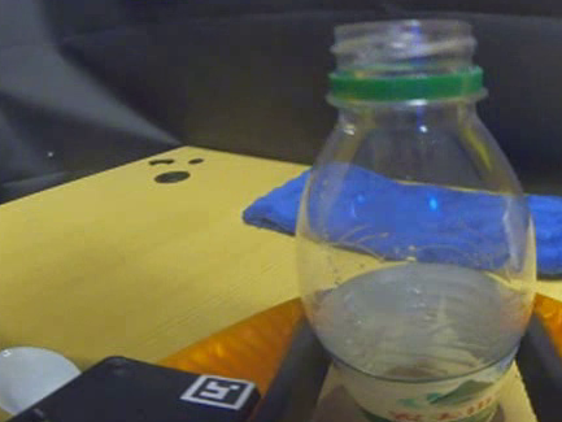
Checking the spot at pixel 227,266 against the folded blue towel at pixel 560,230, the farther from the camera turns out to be the spot at pixel 227,266.
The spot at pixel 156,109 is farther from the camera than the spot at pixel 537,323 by fifty-eight centimetres.
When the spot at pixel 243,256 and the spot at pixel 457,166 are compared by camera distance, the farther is the spot at pixel 243,256.
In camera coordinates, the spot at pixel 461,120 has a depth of nine centimetres.
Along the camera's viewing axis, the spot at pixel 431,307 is ten centimetres out.
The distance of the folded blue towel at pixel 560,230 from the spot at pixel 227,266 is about twenty-seven centimetres.
